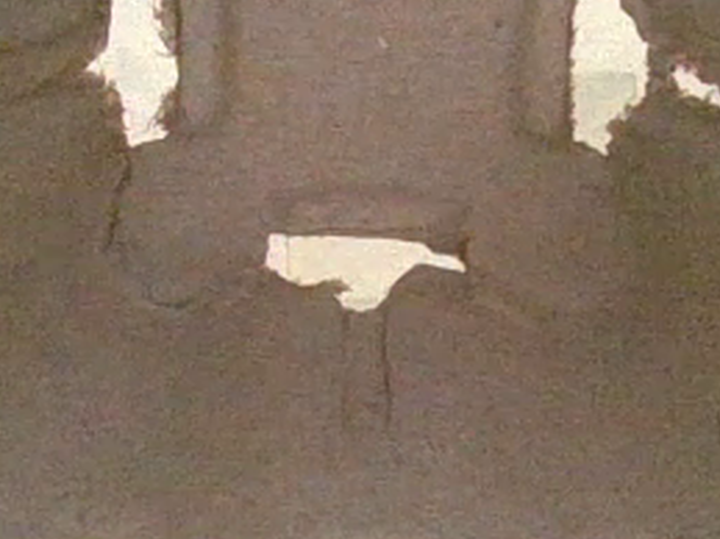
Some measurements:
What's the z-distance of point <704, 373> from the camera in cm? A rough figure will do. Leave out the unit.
10
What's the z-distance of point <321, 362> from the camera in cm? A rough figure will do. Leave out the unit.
11
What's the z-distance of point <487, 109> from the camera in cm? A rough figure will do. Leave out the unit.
11
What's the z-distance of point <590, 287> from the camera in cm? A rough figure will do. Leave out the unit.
11
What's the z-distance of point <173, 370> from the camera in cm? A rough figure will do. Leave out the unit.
10
